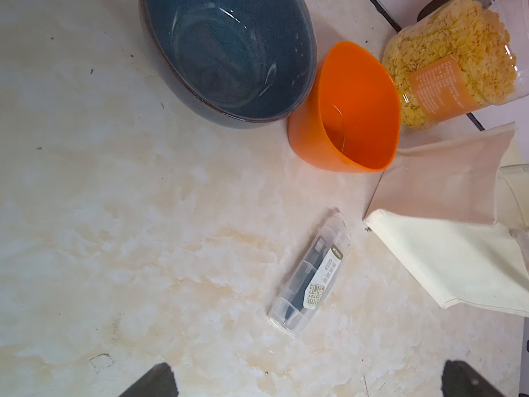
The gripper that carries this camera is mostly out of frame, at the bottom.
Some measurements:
**vertical offset, wrist-cam image, gripper line to the blue bowl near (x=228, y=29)
Reply in plain English.**
To line the gripper up with the blue bowl in its own frame, it must move 118 mm up.

**What's the sideways correction so the jaws line up with the blue bowl? Reply in plain English.**
Compared with the fingertips, the blue bowl sits off to the side by 73 mm to the left.

**On which side, left or right, of the fingers is the canvas bag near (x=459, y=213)? Reply in plain English.**
For alignment with the canvas bag, the direction of travel is right.

**How far ahead, along the approach direction, is the blue bowl from the gripper fingers? Reply in plain English.**
To be level with the blue bowl, the gripper must still advance 250 mm.

